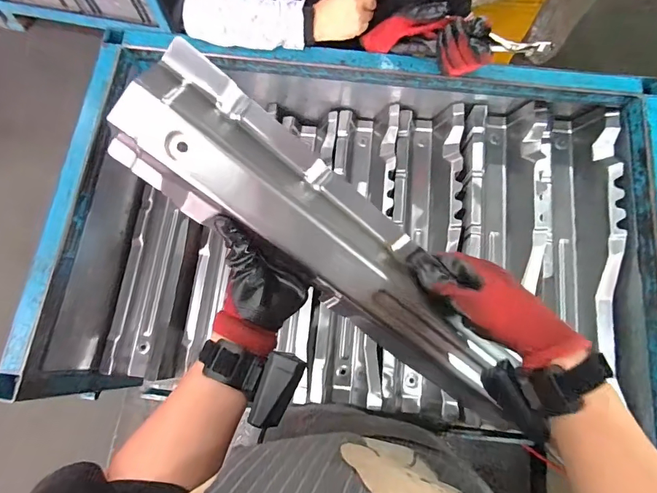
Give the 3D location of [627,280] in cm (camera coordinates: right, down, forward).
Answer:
(51.2, 5.8, 69.4)

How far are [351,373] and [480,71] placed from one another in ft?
1.981

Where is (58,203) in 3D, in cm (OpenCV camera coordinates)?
(-43.3, -6.9, 65.7)

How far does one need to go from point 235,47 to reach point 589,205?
0.728 metres

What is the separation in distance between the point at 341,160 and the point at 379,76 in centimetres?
19.3

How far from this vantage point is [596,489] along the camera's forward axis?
0.961 feet

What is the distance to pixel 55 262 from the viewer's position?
2.115 ft

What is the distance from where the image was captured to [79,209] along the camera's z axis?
2.236 feet

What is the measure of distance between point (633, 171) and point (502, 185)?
212 millimetres

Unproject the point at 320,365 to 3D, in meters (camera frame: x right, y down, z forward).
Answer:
(-0.015, 0.224, 0.765)

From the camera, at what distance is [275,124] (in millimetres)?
339

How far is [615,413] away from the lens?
30.3 cm

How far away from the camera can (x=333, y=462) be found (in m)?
0.274

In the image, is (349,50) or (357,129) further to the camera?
(357,129)

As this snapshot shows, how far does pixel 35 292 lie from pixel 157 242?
10.21 inches

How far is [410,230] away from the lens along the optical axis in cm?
84.1

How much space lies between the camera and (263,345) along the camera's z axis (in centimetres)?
42.0

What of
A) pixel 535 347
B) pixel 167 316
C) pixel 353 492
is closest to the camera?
pixel 353 492

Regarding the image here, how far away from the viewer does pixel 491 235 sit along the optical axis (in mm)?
801

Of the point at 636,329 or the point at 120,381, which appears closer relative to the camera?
the point at 636,329

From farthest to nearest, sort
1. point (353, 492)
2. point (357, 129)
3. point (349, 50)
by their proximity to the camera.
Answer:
1. point (357, 129)
2. point (349, 50)
3. point (353, 492)

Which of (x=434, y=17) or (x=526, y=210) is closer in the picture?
(x=434, y=17)

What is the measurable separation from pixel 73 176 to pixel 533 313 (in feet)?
2.285
